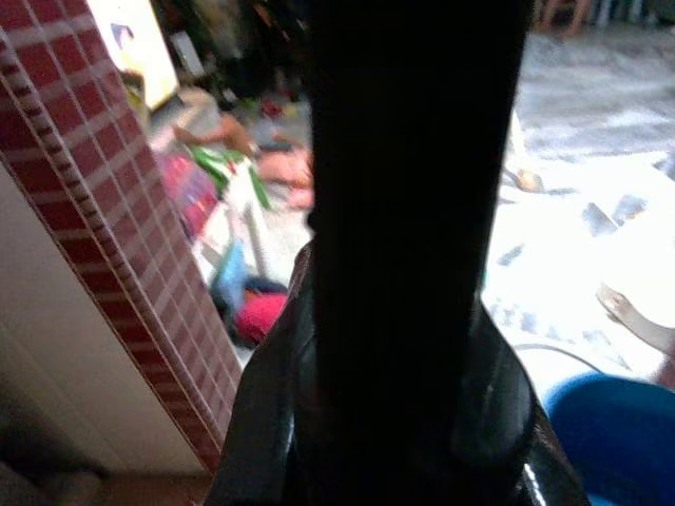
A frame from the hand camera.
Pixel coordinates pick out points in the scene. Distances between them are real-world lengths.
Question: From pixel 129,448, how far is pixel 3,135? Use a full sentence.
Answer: The vector from pixel 129,448 to pixel 3,135 has a length of 63 cm.

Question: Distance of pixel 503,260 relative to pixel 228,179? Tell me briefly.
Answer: Straight-line distance, pixel 228,179 to pixel 503,260: 79 cm.

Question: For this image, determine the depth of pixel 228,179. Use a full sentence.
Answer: The estimated depth of pixel 228,179 from the camera is 104 cm.

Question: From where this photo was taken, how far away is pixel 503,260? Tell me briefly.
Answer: Along the camera's viewing axis, pixel 503,260 is 122 cm out.

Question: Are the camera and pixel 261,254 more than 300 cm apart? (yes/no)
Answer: No

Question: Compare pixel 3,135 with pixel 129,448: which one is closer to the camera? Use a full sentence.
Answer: Comparing pixel 3,135 with pixel 129,448, the nearer to the camera is pixel 3,135.

